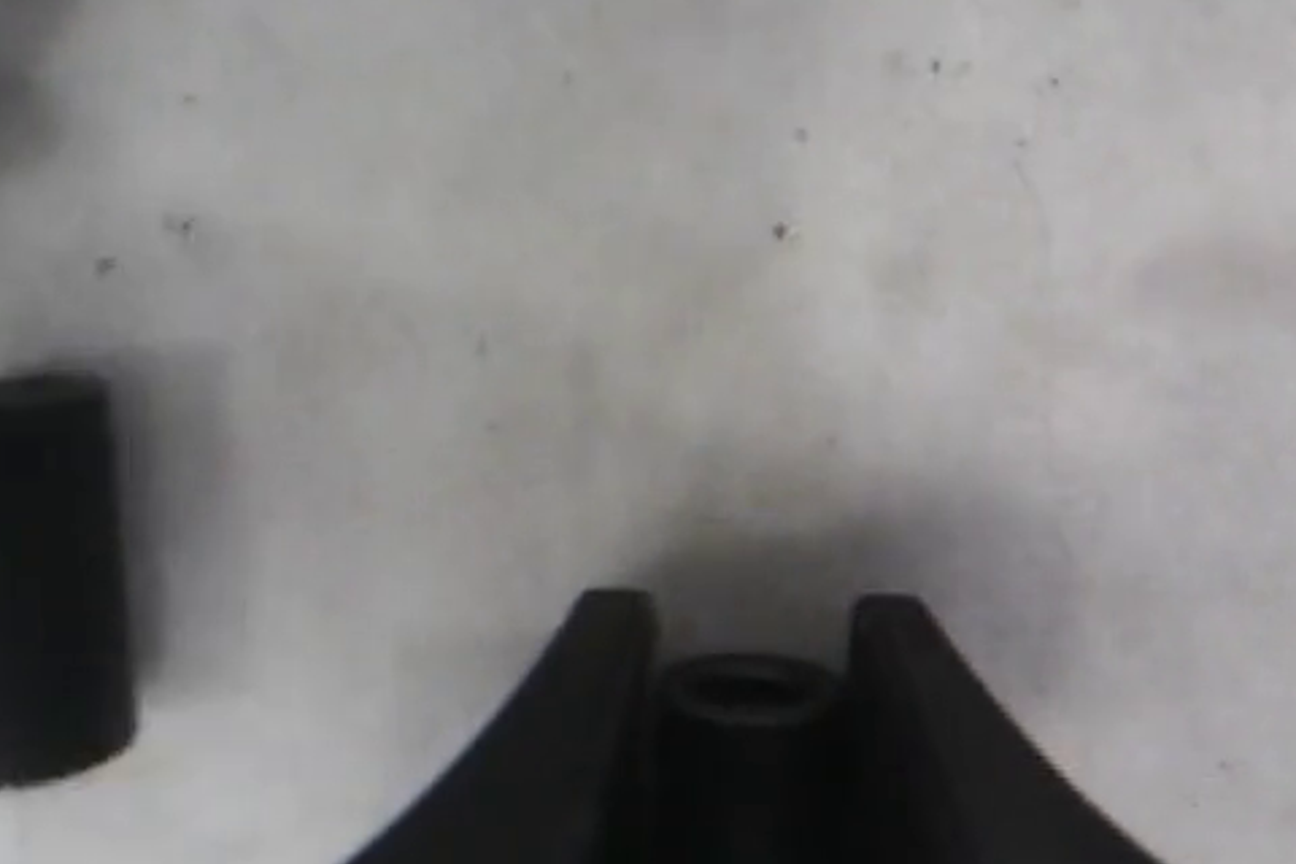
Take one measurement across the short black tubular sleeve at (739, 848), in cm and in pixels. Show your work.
Physical size ≈ 1.5 cm
Edge pixels: (652, 846), (838, 852)
Size in pixels = √((838 - 652)² + (852 - 846)²) = 186 px
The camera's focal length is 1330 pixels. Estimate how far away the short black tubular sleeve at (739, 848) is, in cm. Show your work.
Distance = focal length · physical size / size in pixels = 1330 · 1.5 / 186 = 10.7 cm
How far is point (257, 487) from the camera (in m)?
0.125
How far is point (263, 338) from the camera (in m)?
0.123
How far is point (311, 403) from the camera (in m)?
0.124
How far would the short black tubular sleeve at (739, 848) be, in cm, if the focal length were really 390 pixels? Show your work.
Distance = focal length · physical size / size in pixels = 390 · 1.5 / 186 = 3.1 cm
